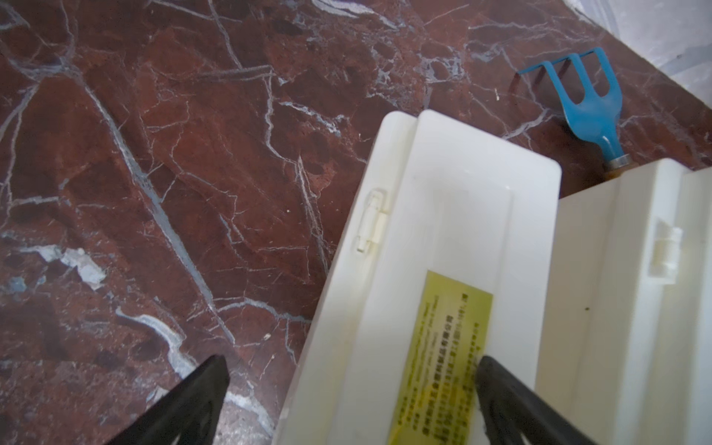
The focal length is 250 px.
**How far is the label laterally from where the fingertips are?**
Right: 3.6 cm.

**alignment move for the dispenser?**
Right: 4.6 cm and up: 4.8 cm.

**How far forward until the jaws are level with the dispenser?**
Approximately 4.0 cm.

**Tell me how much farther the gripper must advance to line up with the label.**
Approximately 0.6 cm.

